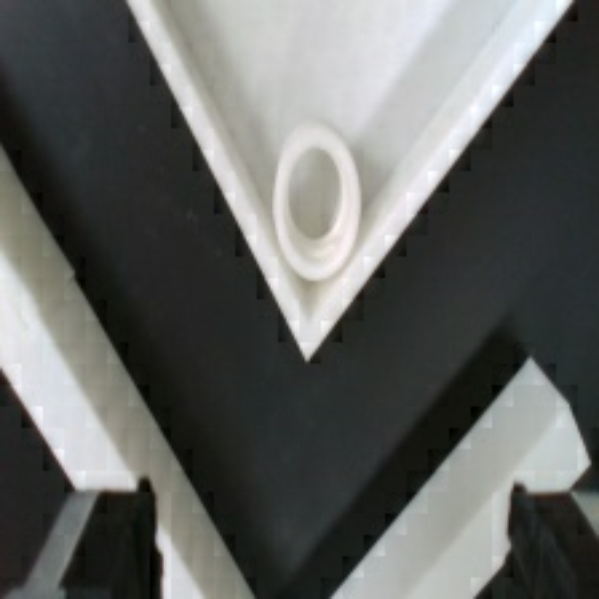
Q1. Depth estimate for the white tray at (193, 94), please. Use cm. Roughly is fine. Just the number.
A1. 15

Q2. Distance of the spot at pixel (196, 538) relative to the white tray at (193, 94)? Use cm. Roughly is fine. Just the number.
A2. 11

Q3. Identify whichever of the spot at pixel (44, 399) and the spot at pixel (225, 445) lies farther from the camera.
A3. spot at pixel (225, 445)

